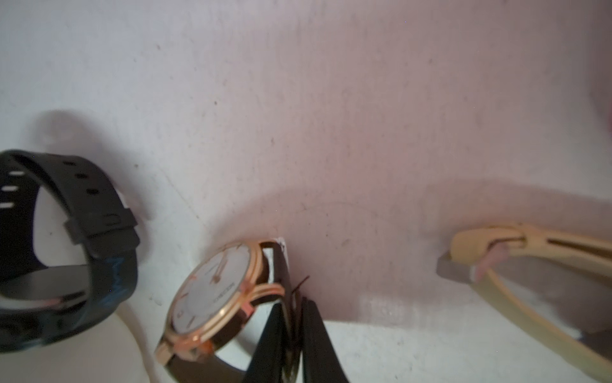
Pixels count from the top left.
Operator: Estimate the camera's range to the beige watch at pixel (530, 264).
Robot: 0.077 metres
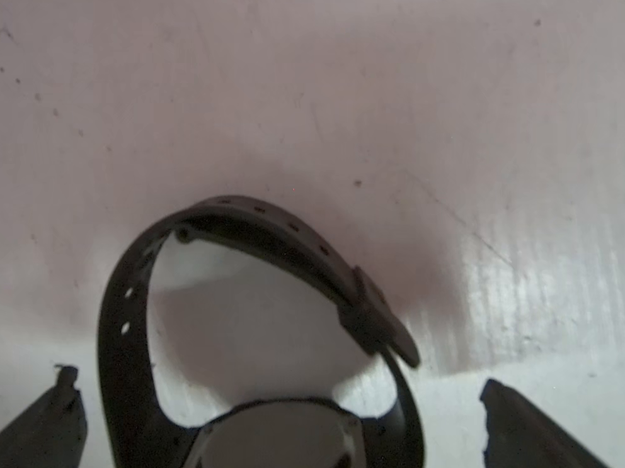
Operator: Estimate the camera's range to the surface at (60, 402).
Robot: 0.095 metres
